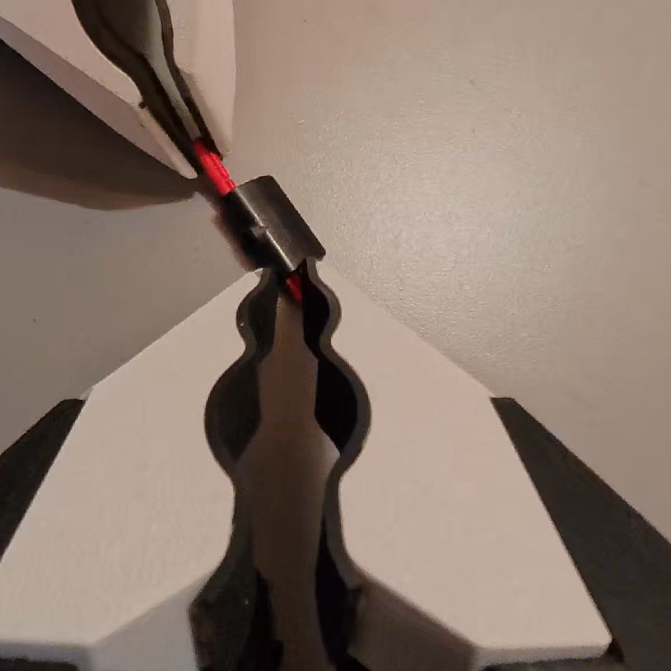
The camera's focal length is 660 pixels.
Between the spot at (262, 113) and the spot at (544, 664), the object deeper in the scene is the spot at (262, 113).
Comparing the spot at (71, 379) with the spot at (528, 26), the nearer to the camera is the spot at (71, 379).
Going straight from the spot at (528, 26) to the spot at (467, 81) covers 26 millimeters.
